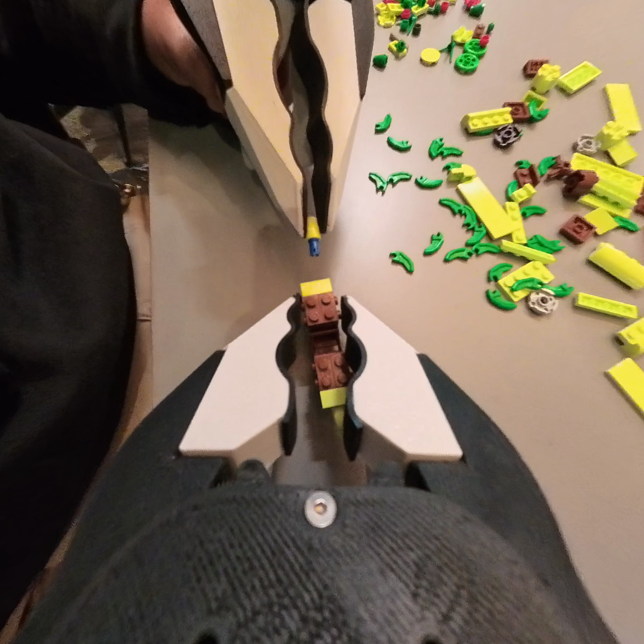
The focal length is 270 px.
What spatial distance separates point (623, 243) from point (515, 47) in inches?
7.72

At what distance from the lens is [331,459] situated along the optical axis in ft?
0.484

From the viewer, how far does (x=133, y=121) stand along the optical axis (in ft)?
3.454

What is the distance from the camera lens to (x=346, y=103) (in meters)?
0.128

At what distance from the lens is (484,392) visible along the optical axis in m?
0.156

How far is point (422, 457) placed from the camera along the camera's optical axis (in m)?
0.063

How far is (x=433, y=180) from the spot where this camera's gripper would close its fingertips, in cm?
12.9

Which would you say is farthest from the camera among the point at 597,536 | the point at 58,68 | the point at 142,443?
the point at 58,68

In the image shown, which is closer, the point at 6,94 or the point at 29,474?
the point at 29,474

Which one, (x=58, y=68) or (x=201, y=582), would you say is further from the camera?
(x=58, y=68)

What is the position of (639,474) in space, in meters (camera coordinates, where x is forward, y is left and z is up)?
(0.142, -0.167, -0.080)

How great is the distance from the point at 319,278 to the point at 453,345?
94 mm

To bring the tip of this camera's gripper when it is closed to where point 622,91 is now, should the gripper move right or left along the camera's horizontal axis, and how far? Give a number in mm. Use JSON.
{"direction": "right", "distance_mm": 237}

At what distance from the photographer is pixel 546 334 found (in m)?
0.164

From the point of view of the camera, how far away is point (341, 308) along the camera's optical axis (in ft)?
0.417

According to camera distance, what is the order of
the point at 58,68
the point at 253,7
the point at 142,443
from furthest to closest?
the point at 58,68 > the point at 253,7 > the point at 142,443

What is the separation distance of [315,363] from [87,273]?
14.2 centimetres

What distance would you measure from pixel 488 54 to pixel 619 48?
4.39 inches

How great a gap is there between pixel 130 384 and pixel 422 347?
0.186 metres

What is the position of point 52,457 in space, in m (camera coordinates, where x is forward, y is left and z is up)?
(0.132, 0.132, -0.066)

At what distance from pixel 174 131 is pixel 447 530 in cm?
28.8

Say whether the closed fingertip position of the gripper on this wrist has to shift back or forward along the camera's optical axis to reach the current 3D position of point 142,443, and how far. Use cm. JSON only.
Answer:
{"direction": "back", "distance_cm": 8.8}

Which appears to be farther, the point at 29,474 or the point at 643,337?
the point at 643,337

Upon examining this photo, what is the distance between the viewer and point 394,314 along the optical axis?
170 millimetres

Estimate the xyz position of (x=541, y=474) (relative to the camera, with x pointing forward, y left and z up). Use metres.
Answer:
(0.143, -0.116, -0.081)

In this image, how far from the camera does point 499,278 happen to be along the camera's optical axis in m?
0.172

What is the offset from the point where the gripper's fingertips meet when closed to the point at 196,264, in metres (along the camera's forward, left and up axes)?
(0.030, 0.085, 0.025)
